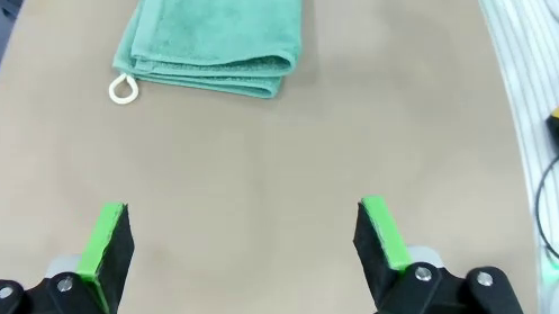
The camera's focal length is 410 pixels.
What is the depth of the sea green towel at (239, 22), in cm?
44.5
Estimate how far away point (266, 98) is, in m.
0.404
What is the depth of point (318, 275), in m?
0.329
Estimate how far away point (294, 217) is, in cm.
35.2
